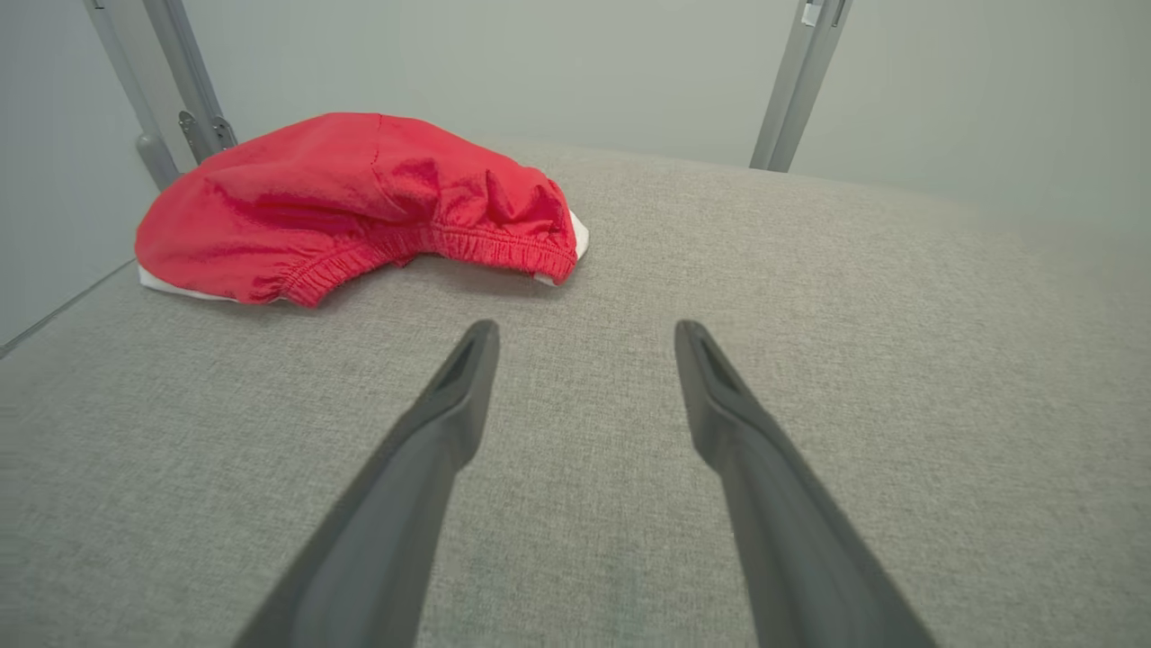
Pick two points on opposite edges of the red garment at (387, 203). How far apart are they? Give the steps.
True size ≈ 24.7 cm
Edge pixels: (139, 227), (559, 187)
Size in the image = √((559 − 139)² + (227 − 187)²) = 422 px
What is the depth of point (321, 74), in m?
0.726
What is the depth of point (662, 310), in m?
0.240
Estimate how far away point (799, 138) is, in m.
0.706
